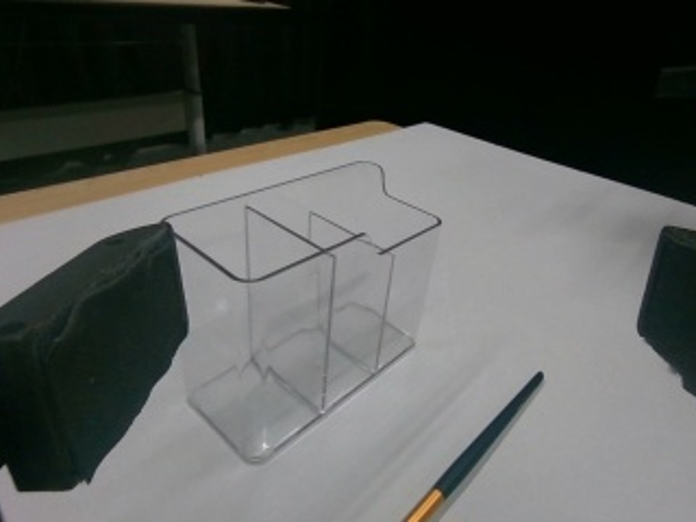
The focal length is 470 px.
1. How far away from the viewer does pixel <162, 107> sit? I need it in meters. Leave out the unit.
1.786
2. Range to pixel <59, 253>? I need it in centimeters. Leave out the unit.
35.0
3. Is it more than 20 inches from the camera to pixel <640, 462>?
no
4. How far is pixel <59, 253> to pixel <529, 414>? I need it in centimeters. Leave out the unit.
33.2
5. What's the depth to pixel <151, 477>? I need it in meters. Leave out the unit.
0.208
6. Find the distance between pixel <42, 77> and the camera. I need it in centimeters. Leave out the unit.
175.5
